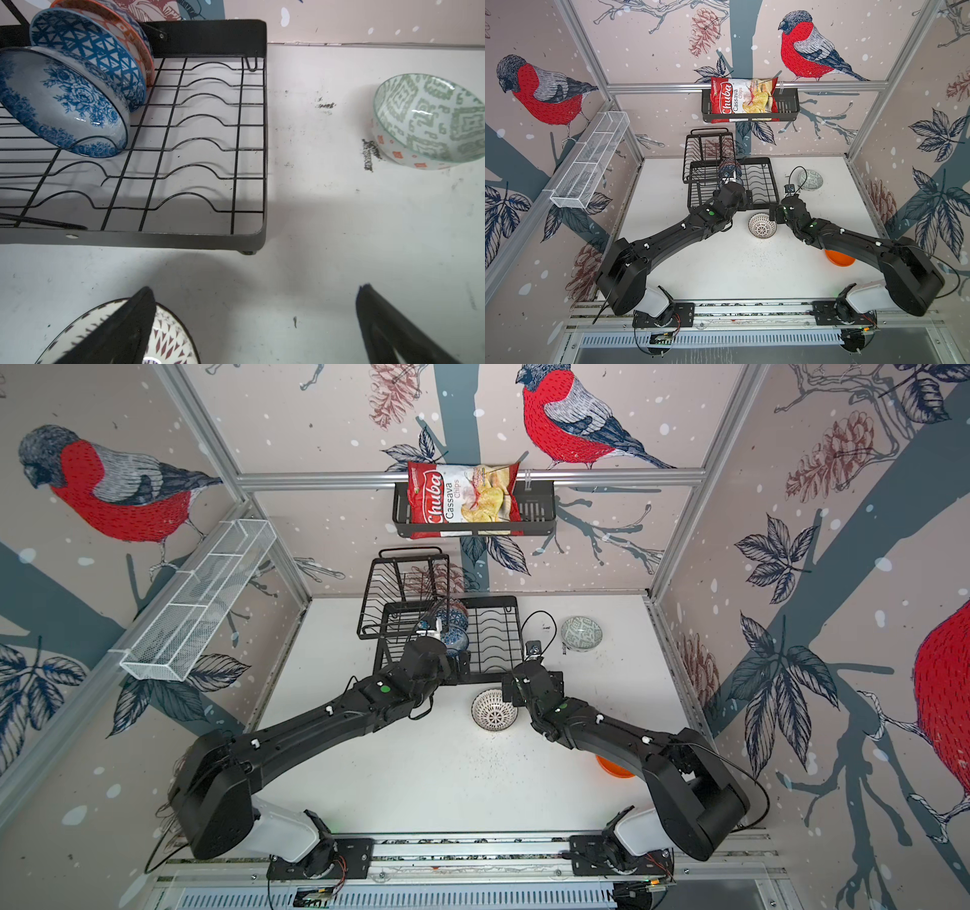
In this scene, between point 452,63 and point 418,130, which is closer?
point 418,130

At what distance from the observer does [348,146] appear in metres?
0.258

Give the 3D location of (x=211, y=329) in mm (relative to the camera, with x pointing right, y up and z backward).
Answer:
(-27, -123, -185)

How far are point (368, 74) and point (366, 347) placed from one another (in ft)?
1.192

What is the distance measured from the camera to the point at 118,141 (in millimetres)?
263

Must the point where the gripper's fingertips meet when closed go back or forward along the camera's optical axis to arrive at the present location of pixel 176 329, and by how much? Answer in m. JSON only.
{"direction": "forward", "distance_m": 0.060}

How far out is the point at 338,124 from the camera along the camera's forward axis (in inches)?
10.89

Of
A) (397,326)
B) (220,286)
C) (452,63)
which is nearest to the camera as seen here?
(397,326)

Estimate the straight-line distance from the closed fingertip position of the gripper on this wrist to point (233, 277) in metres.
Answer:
0.115

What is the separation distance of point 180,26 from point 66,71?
0.153 meters

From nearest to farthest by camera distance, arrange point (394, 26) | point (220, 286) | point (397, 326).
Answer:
point (397, 326)
point (220, 286)
point (394, 26)

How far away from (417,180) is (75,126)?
1.390 feet

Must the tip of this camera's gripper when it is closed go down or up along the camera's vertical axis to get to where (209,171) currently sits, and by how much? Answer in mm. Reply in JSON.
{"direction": "up", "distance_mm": 62}

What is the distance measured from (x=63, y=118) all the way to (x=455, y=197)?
1.541ft

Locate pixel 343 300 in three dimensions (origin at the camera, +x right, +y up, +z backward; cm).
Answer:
(9.4, -10.2, -18.5)

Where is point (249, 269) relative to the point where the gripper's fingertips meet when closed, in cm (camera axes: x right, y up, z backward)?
(0.2, -3.2, -10.9)

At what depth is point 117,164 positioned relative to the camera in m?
0.273

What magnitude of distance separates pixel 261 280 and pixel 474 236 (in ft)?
0.737

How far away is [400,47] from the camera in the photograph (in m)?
0.357

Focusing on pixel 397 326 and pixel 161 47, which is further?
pixel 161 47

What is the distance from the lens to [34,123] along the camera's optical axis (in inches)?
9.60

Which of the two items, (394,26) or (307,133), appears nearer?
(307,133)

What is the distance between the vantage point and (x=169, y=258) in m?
0.216

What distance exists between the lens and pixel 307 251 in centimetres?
20.6

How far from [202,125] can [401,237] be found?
269mm

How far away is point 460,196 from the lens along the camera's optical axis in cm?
21.6

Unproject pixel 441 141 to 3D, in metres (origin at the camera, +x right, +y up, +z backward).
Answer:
(0.241, 0.046, -0.230)
